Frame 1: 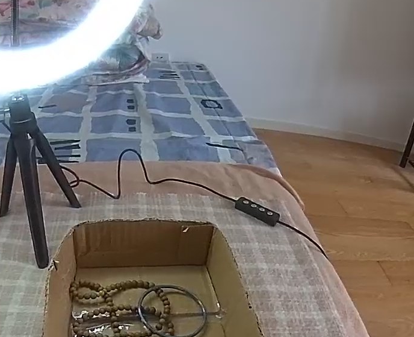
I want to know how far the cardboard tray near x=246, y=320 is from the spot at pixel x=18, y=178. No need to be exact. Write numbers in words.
four hundred fifty-seven millimetres
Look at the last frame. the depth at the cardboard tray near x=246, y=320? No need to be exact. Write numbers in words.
three hundred nine millimetres
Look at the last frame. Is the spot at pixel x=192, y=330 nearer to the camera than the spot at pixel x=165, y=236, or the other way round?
the spot at pixel x=192, y=330
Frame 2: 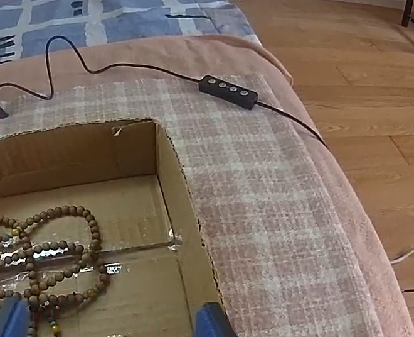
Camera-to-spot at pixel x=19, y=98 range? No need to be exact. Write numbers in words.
four hundred thirty-four millimetres
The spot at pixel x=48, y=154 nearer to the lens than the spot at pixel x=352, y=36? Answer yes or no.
yes
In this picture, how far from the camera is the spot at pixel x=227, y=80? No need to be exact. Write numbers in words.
four hundred seventy-three millimetres
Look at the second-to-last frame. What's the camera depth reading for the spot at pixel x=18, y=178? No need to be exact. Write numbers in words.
five hundred sixty-eight millimetres
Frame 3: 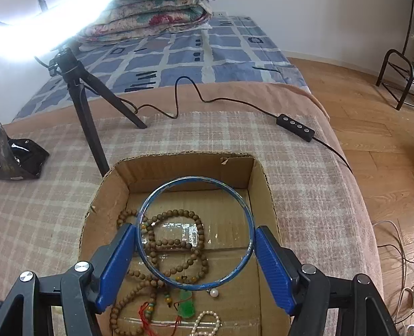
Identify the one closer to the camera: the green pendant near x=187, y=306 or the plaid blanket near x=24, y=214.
the green pendant
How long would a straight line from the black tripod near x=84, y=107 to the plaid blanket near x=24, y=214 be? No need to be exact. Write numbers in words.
two hundred twenty-three millimetres
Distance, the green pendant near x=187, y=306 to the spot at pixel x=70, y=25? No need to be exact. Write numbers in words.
three hundred seventeen millimetres
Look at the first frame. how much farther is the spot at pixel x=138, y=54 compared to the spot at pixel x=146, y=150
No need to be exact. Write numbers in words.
four hundred eleven millimetres
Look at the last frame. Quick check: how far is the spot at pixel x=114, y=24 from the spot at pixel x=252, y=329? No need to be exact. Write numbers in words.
one thousand one hundred forty-nine millimetres
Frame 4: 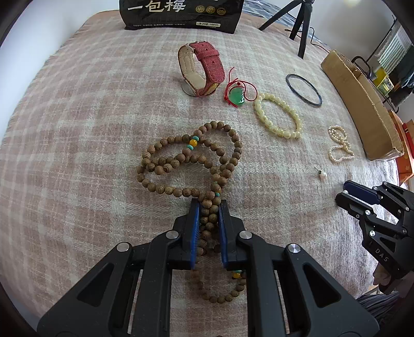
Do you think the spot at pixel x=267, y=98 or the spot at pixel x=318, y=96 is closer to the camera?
the spot at pixel x=267, y=98
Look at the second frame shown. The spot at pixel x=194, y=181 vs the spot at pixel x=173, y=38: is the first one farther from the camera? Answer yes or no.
no
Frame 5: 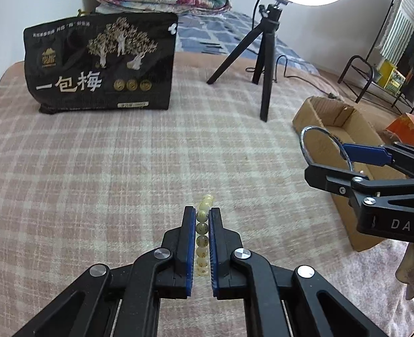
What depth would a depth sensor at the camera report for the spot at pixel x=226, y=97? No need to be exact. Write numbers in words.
three hundred sixty-four millimetres
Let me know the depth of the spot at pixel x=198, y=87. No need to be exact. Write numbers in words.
three hundred sixty-six millimetres
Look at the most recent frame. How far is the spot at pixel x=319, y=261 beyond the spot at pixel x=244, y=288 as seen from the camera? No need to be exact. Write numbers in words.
one hundred forty millimetres
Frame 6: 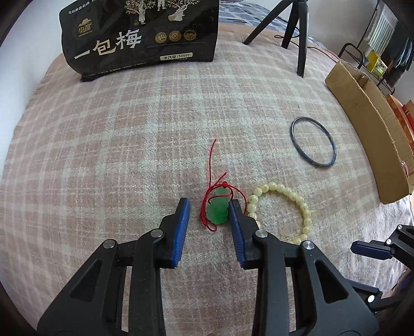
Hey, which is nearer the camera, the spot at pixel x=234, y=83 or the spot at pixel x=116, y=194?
the spot at pixel x=116, y=194
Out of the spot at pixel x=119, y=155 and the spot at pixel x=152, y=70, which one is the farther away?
the spot at pixel x=152, y=70
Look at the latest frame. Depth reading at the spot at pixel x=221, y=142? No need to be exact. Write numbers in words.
one hundred forty-five millimetres
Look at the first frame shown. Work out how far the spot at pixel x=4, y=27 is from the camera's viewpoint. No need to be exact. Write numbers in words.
nine hundred eighty-three millimetres
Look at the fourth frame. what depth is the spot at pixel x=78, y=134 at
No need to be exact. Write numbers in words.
one hundred nineteen millimetres
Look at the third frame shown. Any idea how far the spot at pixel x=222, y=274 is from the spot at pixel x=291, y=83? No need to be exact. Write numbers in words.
four hundred sixty-eight millimetres
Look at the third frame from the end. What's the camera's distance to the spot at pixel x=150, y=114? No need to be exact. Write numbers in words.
one hundred thirty-eight millimetres
